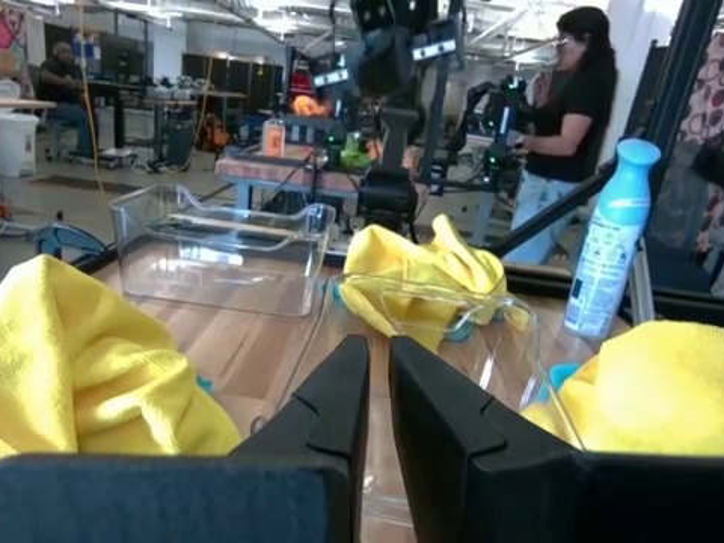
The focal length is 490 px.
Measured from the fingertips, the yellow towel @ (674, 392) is 10 inches away.
